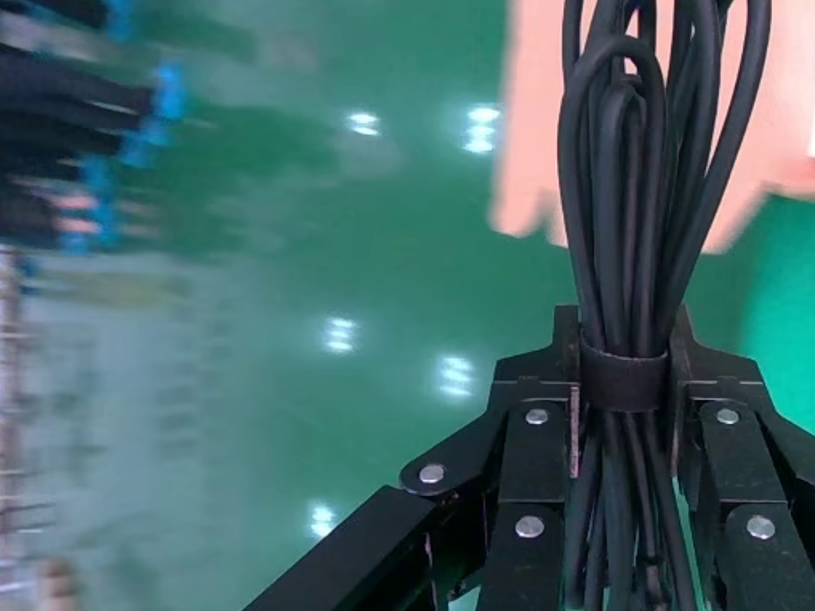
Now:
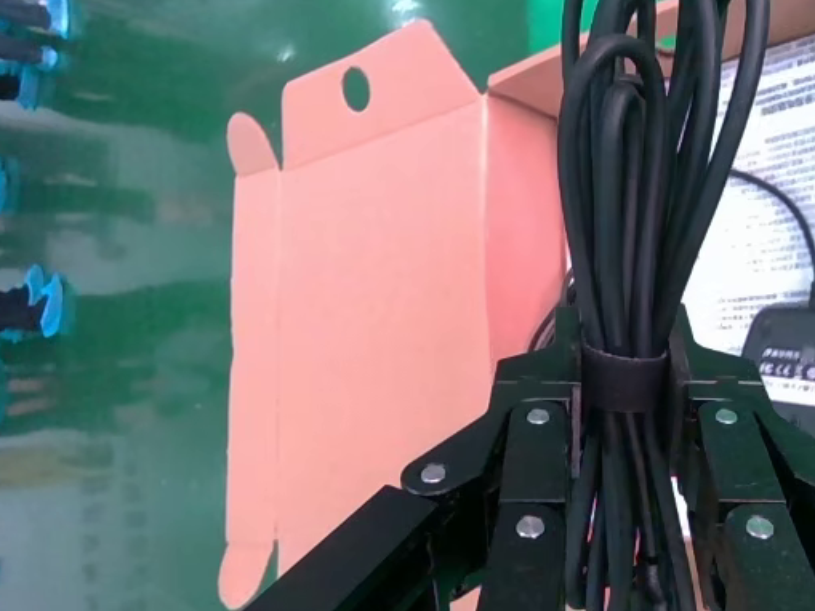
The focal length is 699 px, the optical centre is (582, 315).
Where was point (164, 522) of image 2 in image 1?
[387, 225]
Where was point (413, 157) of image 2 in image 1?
out of view
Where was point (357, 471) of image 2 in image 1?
hidden
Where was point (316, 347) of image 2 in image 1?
hidden
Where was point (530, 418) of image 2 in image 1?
on the gripper
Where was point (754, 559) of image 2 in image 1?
on the gripper
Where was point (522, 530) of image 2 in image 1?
on the gripper
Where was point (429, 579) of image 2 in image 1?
on the gripper
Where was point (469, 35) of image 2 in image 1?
out of view
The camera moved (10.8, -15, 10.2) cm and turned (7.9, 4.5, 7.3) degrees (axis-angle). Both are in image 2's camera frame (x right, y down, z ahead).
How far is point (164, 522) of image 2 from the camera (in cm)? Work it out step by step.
Match in image 1: (387, 225)
Lens distortion: small
With the camera's turn undone = (387, 225) rotated by (-7.9, -4.5, -7.3) degrees = (324, 350)
Disparity in y = 350 - 522 = -172 px
Pixels from centre = 350 - 315 = 35 px
Depth = (focal length · move down - pixels from centre · move ahead) / disparity = (699 · (-15) - 35 · 10.2) / (-172) = (-10485 - 357) / (-172) = -10842 / (-172) = 63.0 cm
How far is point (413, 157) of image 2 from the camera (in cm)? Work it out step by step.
Match in image 1: out of view, so can't triangulate
Depth by eye ≈ 34.3 cm
